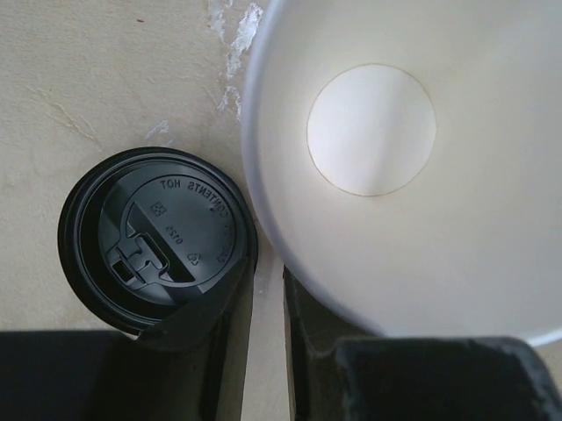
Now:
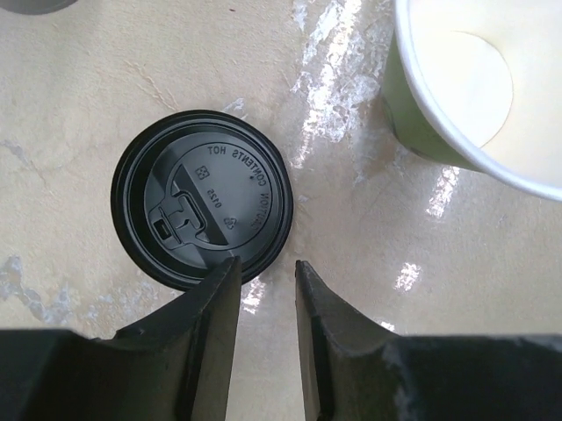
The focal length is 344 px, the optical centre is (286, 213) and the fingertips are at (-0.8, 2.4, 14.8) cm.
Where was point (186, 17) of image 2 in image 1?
[88, 32]
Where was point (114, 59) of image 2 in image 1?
[13, 85]
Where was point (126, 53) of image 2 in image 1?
[25, 77]
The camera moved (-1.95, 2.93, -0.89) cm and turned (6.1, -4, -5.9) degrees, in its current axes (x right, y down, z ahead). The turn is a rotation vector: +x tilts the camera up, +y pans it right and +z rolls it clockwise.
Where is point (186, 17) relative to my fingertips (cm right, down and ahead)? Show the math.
Match in image 1: (88, 32)
Lens distortion: small
With the camera's turn undone = (88, 32) rotated by (-6.1, 4, 5.9) degrees = (143, 65)
Disparity in y = 65 - 17 = 48 px
Pixels from centre = 65 - 213 = -148 px
Depth = (focal length · move down - pixels from centre · move ahead) / disparity = (344 · 2.93 - (-148) · (-0.89)) / 48 = (1007.92 - 131.72) / 48 = 876.2 / 48 = 18.3 cm
Right of the camera = (x - centre x) · depth / focal length = (186 - 286) · 18.3 / 344 = -5.3 cm
Down from the camera = (y - centre y) · depth / focal length = (17 - 213) · 18.3 / 344 = -10.4 cm
Offset = (right, down, depth) - fingertips = (-5.3, -10.4, 18.3) - (-0.8, 2.4, 14.8) = (-4.5, -12.8, 3.5) cm
Would the fingertips close on that exact spot? no
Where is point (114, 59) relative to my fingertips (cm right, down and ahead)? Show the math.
Match in image 1: (13, 85)
Lens distortion: small
With the camera's turn undone = (13, 85) rotated by (-6.1, 4, 5.9) degrees = (70, 107)
Disparity in y = 107 - 59 = 48 px
Pixels from centre = 107 - 213 = -106 px
Depth = (focal length · move down - pixels from centre · move ahead) / disparity = (344 · 2.93 - (-106) · (-0.89)) / 48 = (1007.92 - 94.34) / 48 = 913.58 / 48 = 19.0 cm
Right of the camera ≈ -9.6 cm
Down from the camera ≈ -8.7 cm
Offset = (right, down, depth) - fingertips = (-9.6, -8.7, 19.0) - (-0.8, 2.4, 14.8) = (-8.8, -11.1, 4.2) cm
Would the fingertips close on that exact spot? no
